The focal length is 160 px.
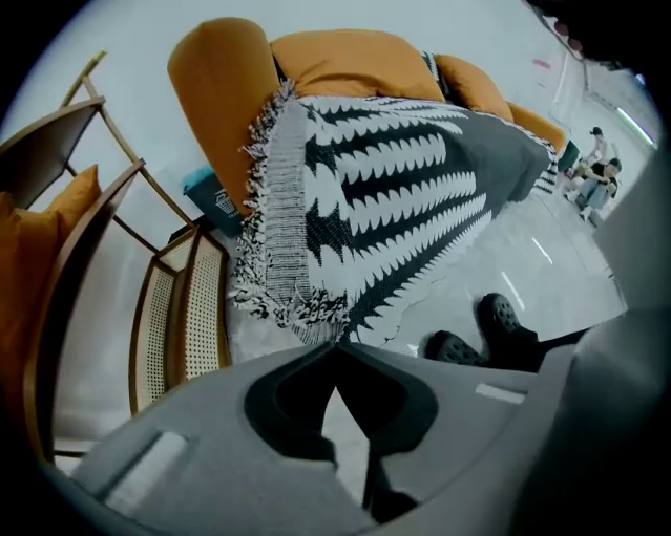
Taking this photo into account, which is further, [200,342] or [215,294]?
[215,294]

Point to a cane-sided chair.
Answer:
(176,314)

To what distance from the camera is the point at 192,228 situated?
39.5cm

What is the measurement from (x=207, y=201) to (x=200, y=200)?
0.026 metres

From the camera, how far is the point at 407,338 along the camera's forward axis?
34.0 cm

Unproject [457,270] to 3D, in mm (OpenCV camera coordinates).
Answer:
(360, 7, 398)

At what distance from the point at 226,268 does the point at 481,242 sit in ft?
2.995

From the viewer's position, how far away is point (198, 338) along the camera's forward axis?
29.1cm

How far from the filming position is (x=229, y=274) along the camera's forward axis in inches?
19.97

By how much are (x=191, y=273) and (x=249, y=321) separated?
0.213 m

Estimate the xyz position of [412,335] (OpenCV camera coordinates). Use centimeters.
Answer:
(18.4, 16.3, 34.2)

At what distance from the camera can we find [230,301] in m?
0.459

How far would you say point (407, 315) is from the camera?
368mm

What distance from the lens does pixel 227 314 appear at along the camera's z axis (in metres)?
0.441

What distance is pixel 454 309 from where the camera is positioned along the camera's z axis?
0.351 m

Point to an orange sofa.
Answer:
[219, 94]

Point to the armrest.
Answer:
[214, 114]

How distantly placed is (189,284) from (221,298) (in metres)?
0.128

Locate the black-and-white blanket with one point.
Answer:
(398,177)

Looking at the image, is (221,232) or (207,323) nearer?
(207,323)

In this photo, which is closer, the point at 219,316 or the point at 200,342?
the point at 200,342
